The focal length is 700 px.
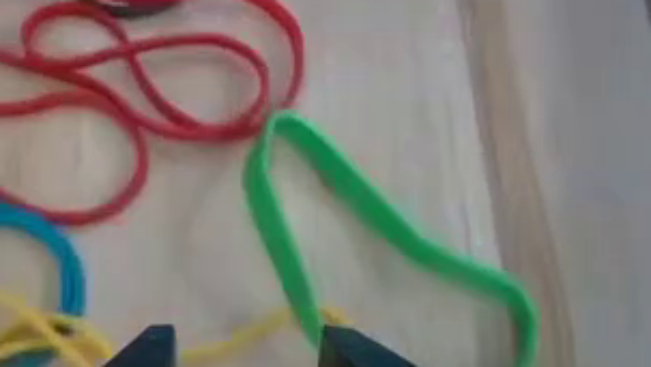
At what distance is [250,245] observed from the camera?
0.475ft

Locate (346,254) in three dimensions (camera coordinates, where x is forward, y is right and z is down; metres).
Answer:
(0.147, 0.004, 0.015)

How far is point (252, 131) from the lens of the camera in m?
0.15

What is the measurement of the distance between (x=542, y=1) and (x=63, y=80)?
11.3cm

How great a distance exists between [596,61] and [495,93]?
1.00 inches

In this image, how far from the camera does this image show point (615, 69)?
17.5 centimetres

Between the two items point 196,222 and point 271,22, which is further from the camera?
point 271,22

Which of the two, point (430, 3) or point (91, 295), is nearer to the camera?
point (91, 295)

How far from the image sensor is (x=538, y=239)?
0.15 metres

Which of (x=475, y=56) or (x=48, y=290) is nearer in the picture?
(x=48, y=290)

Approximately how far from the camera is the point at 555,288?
0.498ft

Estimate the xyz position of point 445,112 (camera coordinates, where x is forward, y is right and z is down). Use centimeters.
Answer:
(16.4, 2.5, -1.5)

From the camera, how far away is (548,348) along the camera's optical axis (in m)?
0.15

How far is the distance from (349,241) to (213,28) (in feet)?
0.19

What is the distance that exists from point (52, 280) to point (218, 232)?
3.5 centimetres

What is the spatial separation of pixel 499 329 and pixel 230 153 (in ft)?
0.21

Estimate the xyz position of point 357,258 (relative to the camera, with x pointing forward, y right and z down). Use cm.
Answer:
(14.8, 0.6, 1.6)

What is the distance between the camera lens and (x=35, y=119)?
0.15m

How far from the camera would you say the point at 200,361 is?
13.4 centimetres

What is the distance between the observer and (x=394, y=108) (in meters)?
0.16

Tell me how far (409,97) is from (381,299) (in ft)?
0.15
